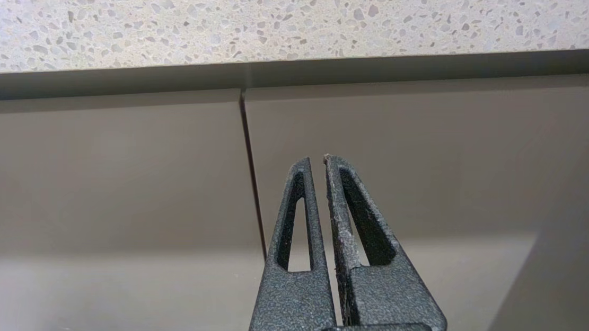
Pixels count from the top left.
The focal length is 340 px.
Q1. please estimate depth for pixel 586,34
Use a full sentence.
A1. Relative to the camera, pixel 586,34 sits at a depth of 16.2 centimeters.

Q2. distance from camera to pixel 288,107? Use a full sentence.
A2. The depth of pixel 288,107 is 20.8 centimeters.

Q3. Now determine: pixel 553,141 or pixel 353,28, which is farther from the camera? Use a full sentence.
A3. As for pixel 553,141 and pixel 353,28, the farther away is pixel 553,141.

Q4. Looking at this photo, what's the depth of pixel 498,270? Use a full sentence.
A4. Pixel 498,270 is at a depth of 30.6 centimeters.

